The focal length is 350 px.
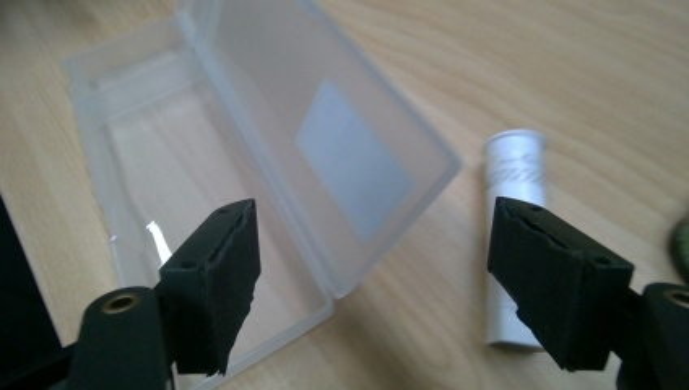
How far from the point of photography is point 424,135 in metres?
0.187

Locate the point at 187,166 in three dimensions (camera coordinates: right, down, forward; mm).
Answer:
(-83, -16, 188)

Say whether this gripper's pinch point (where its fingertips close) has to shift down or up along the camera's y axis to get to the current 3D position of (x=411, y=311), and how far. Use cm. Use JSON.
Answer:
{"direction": "down", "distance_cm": 3.9}

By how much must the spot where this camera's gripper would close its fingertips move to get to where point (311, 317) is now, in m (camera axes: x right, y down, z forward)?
(-0.022, 0.043, 0.035)

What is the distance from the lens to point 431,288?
5.89 inches

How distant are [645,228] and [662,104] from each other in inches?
3.11

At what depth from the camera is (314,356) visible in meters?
0.140

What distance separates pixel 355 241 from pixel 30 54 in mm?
264

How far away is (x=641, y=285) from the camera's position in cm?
14.4

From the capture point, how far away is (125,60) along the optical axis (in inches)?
9.11

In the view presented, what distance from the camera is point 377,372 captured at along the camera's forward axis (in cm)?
13.6

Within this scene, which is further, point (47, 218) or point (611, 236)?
point (47, 218)

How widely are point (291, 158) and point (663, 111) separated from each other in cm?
19.8

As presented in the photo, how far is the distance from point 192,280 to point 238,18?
0.234 meters

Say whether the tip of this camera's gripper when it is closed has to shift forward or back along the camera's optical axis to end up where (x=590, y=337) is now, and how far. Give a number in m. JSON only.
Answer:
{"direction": "back", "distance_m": 0.046}

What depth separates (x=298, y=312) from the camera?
148 mm

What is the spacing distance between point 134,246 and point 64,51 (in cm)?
17.1

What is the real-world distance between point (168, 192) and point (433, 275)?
13.7cm

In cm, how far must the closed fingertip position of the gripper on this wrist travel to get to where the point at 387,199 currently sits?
6.0

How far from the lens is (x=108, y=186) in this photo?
0.610 feet

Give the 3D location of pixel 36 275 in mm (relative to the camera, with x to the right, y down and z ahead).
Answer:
(-144, 37, 165)

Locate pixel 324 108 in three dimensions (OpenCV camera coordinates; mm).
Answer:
(-11, -50, 202)

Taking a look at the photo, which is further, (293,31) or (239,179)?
(293,31)

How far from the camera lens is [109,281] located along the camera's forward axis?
0.528 ft

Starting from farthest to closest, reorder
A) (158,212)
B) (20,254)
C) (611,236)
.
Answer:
(20,254)
(158,212)
(611,236)

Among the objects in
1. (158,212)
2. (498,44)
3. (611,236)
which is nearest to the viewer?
(611,236)

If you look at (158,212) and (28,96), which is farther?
(28,96)
